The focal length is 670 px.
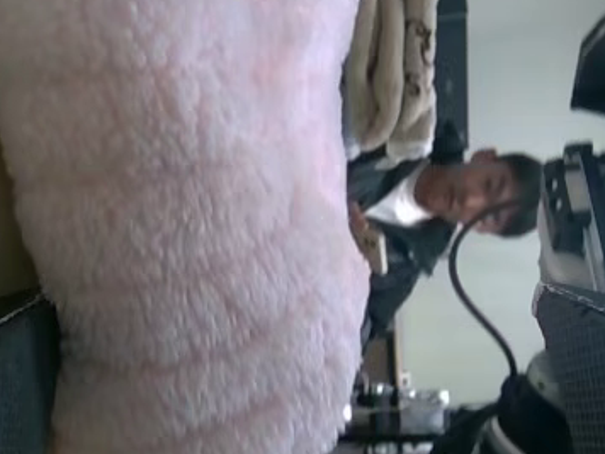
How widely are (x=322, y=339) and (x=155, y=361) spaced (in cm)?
2.5

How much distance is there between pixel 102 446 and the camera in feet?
0.287

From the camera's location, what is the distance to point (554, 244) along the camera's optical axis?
1.086ft

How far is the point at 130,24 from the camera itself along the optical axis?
0.241 ft

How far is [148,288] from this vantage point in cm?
7.9

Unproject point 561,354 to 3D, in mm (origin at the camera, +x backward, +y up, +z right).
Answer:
(-95, -18, 35)

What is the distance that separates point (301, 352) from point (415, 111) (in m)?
0.353

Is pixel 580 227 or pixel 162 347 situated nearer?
pixel 162 347

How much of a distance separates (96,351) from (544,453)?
15.38 inches

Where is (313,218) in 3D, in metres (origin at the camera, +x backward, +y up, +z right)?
(-0.095, 0.001, 0.001)

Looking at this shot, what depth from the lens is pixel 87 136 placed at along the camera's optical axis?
0.078m

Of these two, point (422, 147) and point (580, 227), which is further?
point (422, 147)

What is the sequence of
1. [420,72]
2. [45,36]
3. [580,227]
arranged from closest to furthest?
[45,36] < [580,227] < [420,72]

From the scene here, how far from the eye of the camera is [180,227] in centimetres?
7.9

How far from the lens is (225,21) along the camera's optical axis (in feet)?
0.280

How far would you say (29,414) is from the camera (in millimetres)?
75

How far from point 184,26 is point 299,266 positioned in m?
0.034

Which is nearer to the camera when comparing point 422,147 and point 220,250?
point 220,250

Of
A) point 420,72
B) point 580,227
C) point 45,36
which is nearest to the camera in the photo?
point 45,36

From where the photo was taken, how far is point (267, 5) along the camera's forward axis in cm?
9.9

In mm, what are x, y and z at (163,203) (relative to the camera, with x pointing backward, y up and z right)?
(-78, 3, -16)

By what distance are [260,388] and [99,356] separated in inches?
0.88

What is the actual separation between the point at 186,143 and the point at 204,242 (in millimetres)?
12
